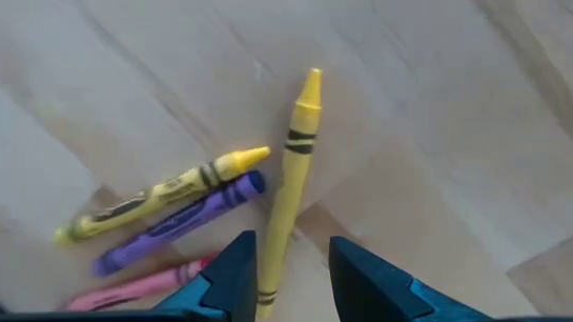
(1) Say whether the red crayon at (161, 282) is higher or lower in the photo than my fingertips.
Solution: lower
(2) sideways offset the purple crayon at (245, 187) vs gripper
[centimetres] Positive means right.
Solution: -1.8
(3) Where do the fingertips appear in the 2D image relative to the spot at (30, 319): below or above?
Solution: above
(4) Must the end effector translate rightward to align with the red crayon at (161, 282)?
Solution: no
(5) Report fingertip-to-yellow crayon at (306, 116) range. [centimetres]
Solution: 4.1
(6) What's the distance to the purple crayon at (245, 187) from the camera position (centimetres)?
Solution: 11.1
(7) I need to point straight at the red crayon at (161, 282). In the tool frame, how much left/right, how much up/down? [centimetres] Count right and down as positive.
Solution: [-5.2, 2.5]
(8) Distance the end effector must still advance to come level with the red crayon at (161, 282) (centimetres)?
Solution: 1.6
